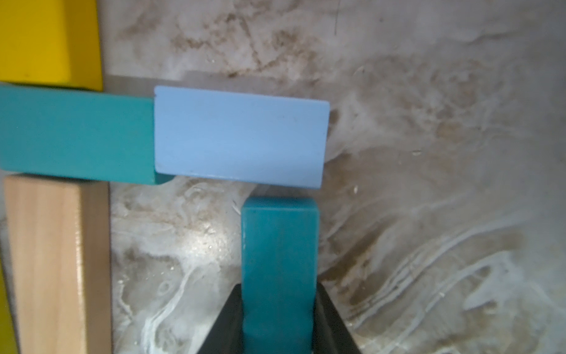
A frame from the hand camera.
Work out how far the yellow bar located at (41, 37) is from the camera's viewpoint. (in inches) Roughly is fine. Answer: around 3 inches
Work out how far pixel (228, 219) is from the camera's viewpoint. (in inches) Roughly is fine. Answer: around 4 inches
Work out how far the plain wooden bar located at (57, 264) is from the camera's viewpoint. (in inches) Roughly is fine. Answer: around 3 inches
